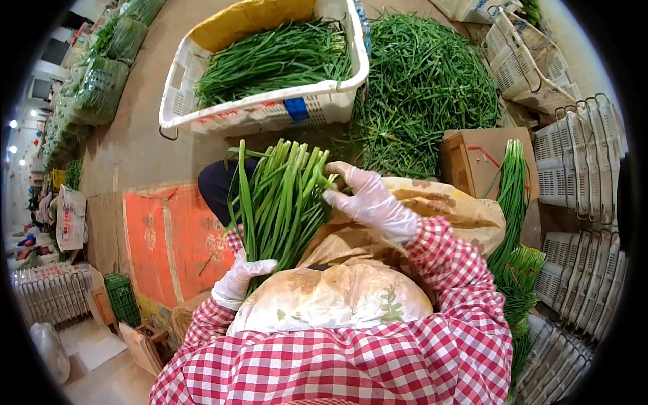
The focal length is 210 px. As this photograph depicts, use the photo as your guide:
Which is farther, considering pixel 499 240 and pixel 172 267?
pixel 172 267

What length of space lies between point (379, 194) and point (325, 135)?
23.88 inches

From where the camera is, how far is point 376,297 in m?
0.198

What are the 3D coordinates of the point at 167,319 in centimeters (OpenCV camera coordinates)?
(-99.0, 75.3, 93.4)

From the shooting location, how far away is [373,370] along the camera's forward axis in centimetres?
11.5

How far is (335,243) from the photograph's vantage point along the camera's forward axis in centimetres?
32.4

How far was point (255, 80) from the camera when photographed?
0.627 metres

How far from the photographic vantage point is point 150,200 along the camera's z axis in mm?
943

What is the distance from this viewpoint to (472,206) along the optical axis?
12.62 inches

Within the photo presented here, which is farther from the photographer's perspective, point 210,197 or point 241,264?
point 210,197

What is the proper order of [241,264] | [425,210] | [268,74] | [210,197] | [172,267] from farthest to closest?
1. [172,267]
2. [268,74]
3. [210,197]
4. [425,210]
5. [241,264]

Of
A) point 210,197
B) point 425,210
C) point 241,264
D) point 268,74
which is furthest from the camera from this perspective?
point 268,74

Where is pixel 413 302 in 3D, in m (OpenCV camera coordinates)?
(0.121, 0.124, 0.222)

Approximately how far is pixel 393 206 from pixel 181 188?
102.1 centimetres

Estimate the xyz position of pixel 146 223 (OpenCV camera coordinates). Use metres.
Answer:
(-1.070, 0.114, 0.951)

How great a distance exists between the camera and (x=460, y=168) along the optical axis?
533mm

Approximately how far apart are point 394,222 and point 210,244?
2.868 feet

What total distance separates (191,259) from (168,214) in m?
0.289

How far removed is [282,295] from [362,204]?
0.492ft

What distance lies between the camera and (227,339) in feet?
0.527

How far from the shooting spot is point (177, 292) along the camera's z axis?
919 mm

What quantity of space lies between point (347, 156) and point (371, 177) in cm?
53.9

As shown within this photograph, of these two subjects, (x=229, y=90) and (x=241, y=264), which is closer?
(x=241, y=264)
